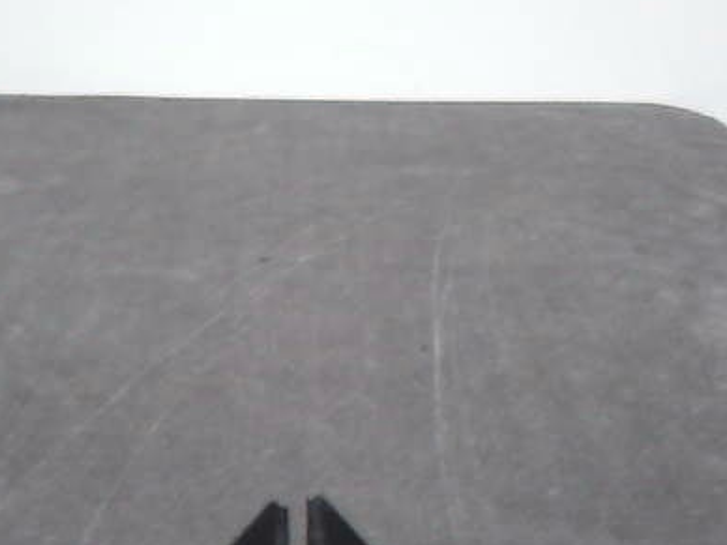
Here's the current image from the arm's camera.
(1) Which is closer to the camera if you compare the surface at (x=265, y=448) and the surface at (x=433, y=246)?
Solution: surface at (x=265, y=448)
(2) distance from camera to the surface at (x=652, y=457)? (in cm)
Solution: 33.5
(3) Tell me which of the surface at (x=471, y=336) and the surface at (x=516, y=426) sits nearer to the lens.
Solution: surface at (x=516, y=426)
